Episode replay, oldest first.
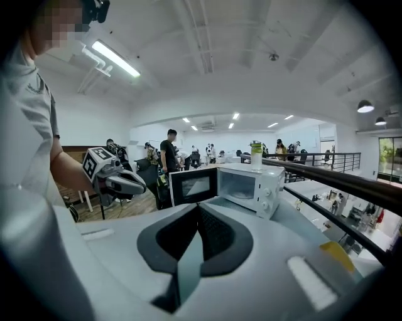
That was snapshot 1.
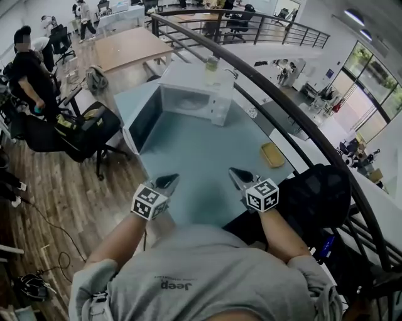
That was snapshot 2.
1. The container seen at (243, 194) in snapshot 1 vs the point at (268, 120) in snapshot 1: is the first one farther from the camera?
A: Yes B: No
B
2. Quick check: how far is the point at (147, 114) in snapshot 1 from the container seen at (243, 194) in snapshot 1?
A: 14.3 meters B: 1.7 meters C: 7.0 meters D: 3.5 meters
D
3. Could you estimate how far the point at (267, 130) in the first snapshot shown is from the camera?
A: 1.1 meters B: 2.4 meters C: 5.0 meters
C
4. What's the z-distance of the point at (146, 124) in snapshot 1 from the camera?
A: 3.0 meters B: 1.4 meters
A
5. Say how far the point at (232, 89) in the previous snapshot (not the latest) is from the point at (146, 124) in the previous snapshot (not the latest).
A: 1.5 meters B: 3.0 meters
B
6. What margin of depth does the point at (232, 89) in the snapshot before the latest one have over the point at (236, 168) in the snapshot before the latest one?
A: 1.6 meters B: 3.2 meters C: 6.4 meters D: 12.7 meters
A
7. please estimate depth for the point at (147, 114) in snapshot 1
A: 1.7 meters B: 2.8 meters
B
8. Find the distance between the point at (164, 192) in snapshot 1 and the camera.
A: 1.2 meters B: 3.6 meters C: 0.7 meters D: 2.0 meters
A
